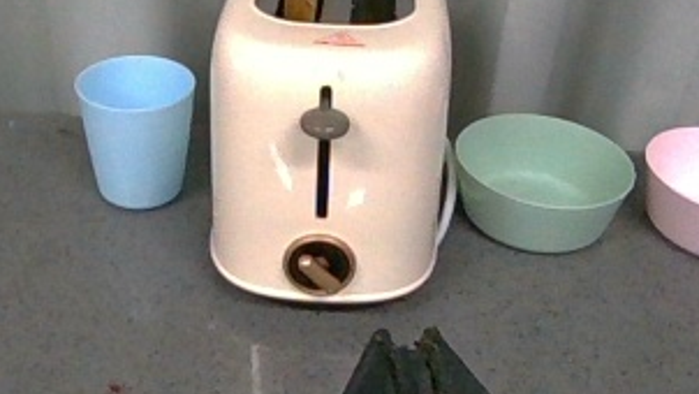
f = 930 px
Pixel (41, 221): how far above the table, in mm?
0 mm
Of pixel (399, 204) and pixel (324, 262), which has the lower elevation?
pixel (324, 262)
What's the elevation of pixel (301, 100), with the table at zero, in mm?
146 mm
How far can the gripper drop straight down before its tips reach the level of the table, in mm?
283 mm
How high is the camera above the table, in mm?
353 mm
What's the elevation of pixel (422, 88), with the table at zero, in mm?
148 mm
